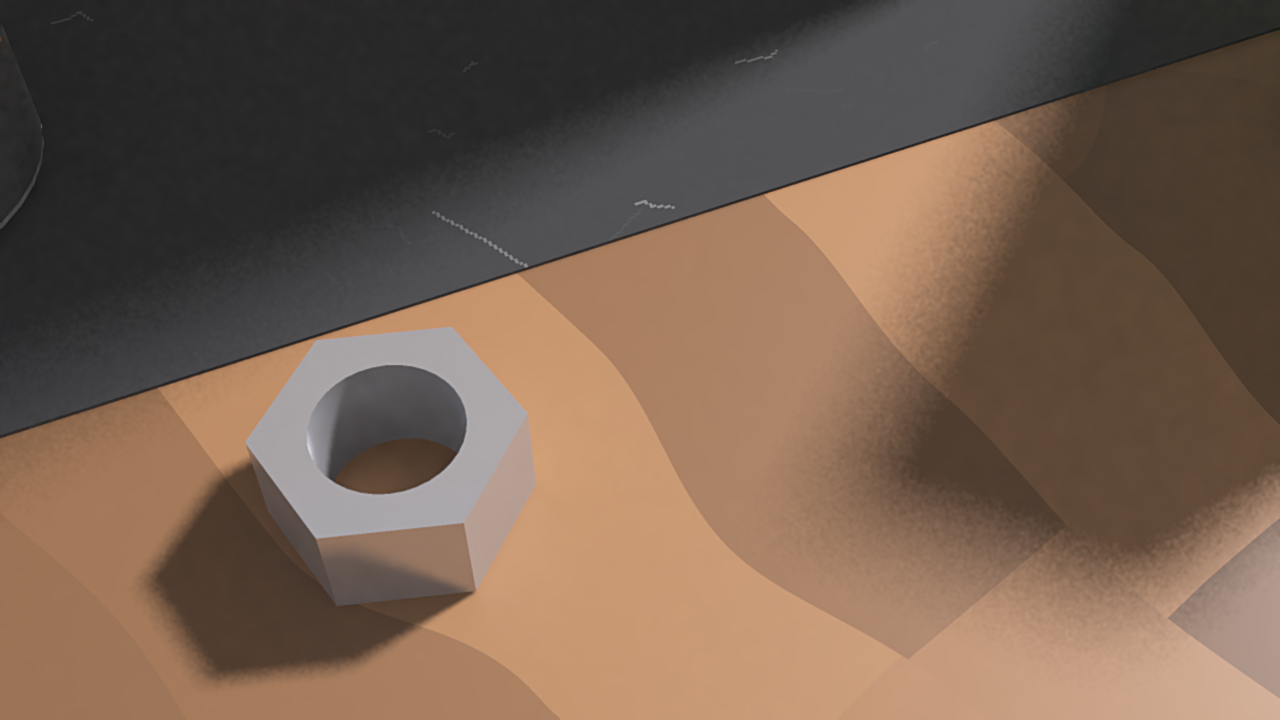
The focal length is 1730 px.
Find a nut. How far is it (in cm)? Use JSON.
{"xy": [373, 410], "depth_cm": 23.9}
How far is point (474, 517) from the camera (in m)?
0.220
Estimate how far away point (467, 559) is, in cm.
22.3
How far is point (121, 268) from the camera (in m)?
0.266
